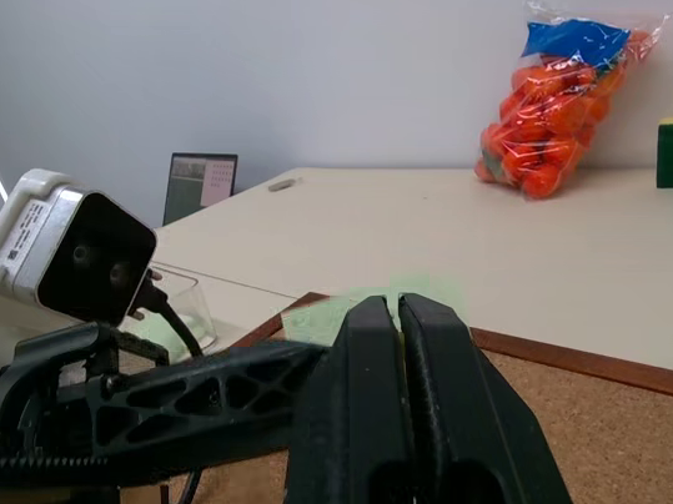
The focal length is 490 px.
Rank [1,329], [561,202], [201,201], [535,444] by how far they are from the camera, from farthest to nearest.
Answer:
[201,201], [561,202], [1,329], [535,444]

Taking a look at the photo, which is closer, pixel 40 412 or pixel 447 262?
pixel 40 412

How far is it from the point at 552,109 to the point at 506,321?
29.1 cm

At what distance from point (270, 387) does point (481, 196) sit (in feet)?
1.670

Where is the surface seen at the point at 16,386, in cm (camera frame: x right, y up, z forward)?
(-8.7, -3.6, 13.1)

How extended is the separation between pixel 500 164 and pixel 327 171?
378 millimetres

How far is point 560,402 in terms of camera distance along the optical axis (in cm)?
24.5

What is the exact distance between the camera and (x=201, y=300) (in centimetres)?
40.6

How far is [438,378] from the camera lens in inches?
2.66

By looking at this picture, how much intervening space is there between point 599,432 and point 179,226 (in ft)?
2.178

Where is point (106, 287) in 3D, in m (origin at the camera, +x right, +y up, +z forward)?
(-0.079, -0.012, 0.167)

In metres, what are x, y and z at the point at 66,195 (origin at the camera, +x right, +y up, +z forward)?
(-0.088, 0.018, 0.159)

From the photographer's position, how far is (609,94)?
0.499 metres

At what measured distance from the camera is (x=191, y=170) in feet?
3.659

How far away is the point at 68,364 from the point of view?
0.450 feet

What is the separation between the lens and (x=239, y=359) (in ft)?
0.412

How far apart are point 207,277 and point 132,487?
1.414 ft

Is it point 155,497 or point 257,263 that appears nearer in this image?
point 155,497

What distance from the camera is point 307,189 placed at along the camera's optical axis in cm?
80.3

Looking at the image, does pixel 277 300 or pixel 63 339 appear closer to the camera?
pixel 63 339

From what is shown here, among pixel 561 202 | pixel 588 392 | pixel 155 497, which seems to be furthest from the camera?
pixel 561 202

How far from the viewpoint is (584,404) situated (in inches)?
9.43

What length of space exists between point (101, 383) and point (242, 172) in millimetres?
969
